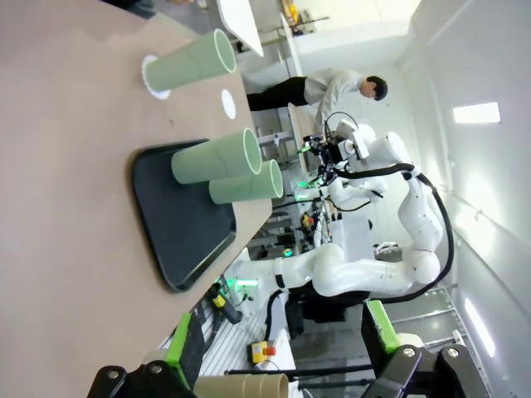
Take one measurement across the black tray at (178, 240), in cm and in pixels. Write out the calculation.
True size ≈ 26.2 cm
Edges: (163, 145), (205, 269)
Size in the image = sqrt((205 - 163)^2 + (269 - 145)^2) = 131 px
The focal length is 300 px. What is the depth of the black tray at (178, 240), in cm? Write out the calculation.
Distance from the camera = focal length * true size / size in the image = 300 * 26.2 / 131 = 60.0 cm
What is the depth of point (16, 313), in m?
0.221
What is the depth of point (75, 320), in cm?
29.7
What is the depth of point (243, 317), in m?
1.032
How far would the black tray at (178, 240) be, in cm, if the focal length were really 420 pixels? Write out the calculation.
Distance from the camera = focal length * true size / size in the image = 420 * 26.2 / 131 = 84.0 cm
